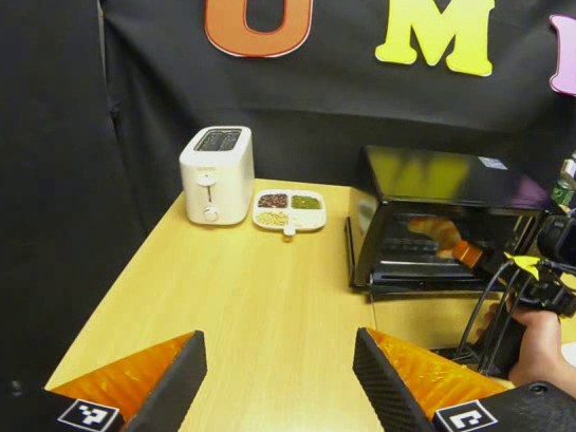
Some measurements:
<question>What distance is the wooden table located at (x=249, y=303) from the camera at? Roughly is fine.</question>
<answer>I'd estimate 48 cm.</answer>
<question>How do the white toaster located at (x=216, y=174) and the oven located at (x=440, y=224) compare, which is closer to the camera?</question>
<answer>The oven is nearer the lens.</answer>
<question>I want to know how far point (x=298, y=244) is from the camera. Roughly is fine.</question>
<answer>Its depth is about 61 cm.</answer>
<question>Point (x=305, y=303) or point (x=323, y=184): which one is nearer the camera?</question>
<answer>That's point (x=305, y=303).</answer>
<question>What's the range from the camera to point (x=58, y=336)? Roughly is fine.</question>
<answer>Its depth is about 74 cm.</answer>
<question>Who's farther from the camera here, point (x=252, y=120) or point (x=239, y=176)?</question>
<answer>Looks like point (x=252, y=120).</answer>
